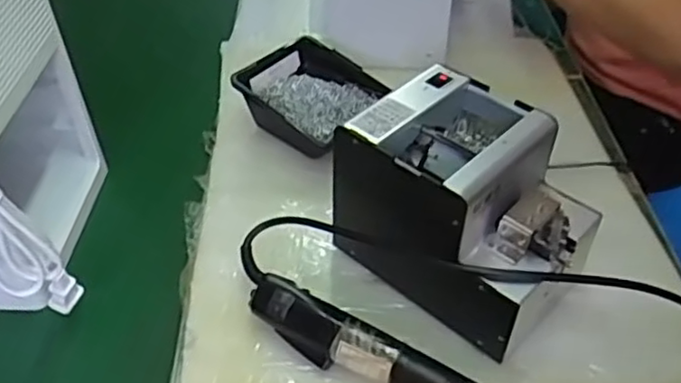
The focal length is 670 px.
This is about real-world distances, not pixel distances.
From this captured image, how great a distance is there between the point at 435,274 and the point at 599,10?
0.39 m

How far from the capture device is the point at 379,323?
553mm

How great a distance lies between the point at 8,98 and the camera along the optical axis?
2.090ft

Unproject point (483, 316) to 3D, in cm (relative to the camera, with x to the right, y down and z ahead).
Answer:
(10.6, 9.3, 49.9)

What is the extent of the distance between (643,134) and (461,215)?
1.966 ft

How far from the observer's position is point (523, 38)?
870mm

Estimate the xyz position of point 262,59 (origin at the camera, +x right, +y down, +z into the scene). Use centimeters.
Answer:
(-8.4, -14.2, 72.2)

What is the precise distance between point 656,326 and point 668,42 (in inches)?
11.56

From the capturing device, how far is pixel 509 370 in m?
0.52

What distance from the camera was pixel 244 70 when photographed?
2.332 ft

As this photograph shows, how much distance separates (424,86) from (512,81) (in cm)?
27.6

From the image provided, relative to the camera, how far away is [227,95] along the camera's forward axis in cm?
74.6

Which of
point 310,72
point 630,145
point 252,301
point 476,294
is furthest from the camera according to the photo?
point 630,145

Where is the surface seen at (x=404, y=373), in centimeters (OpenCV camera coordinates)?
(4.6, 13.1, 48.4)

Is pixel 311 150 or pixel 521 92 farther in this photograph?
pixel 521 92

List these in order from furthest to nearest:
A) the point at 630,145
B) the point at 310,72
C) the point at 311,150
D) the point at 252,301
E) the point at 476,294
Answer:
the point at 630,145, the point at 310,72, the point at 311,150, the point at 252,301, the point at 476,294

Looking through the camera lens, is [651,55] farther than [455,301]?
Yes

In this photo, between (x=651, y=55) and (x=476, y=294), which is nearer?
(x=476, y=294)

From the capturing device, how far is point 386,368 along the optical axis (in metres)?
0.48

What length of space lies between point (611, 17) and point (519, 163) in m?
0.30

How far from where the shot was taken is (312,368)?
51.8cm

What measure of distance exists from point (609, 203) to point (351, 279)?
0.26 metres

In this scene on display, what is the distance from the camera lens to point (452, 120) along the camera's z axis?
1.887 feet
